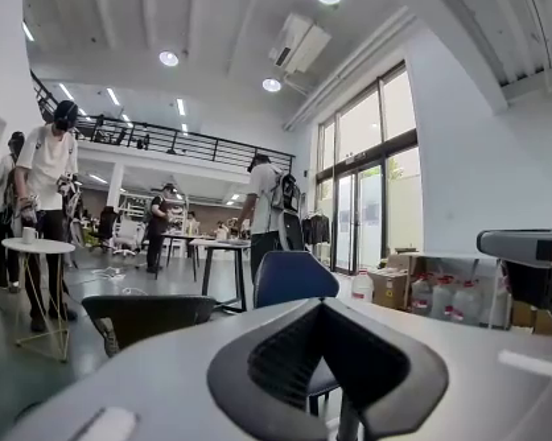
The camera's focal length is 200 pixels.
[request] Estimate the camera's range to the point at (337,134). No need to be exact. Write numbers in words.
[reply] Seventeen feet.
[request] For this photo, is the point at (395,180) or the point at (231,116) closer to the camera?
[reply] The point at (395,180).
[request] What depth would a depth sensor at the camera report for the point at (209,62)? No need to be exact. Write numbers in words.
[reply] Eighteen feet.
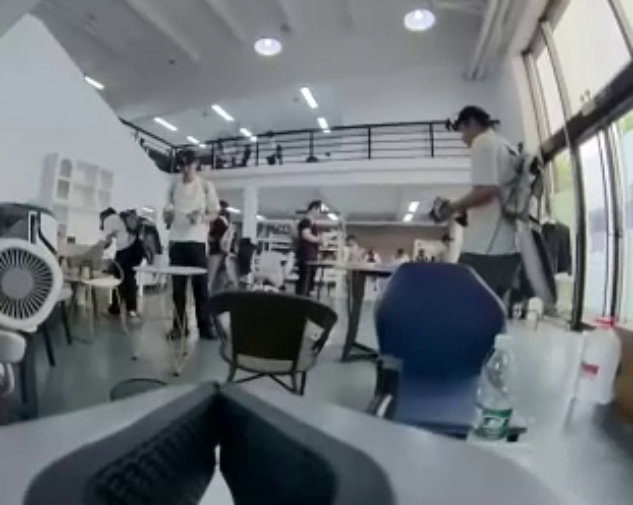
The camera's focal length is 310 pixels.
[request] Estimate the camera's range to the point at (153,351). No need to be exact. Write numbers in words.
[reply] Seven feet.
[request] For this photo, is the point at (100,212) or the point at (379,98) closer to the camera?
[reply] The point at (100,212).
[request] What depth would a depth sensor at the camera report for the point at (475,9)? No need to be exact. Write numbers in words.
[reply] Fifteen feet.
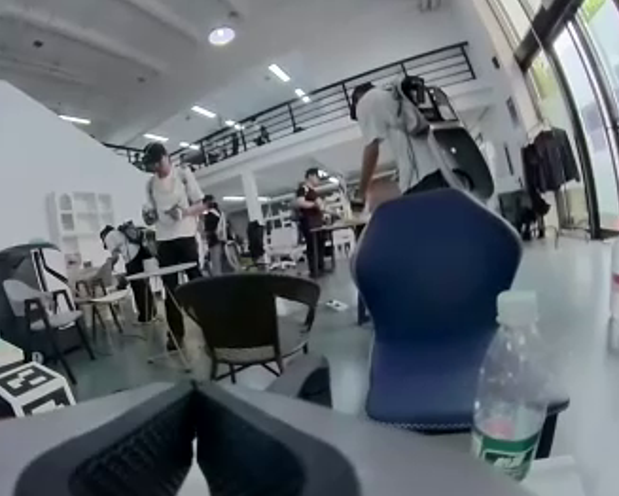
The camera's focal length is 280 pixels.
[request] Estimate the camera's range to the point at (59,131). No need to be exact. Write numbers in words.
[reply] Ten feet.
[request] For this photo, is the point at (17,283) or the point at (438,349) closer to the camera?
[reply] The point at (438,349).
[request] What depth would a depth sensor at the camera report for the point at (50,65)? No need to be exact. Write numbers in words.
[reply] Fourteen feet.
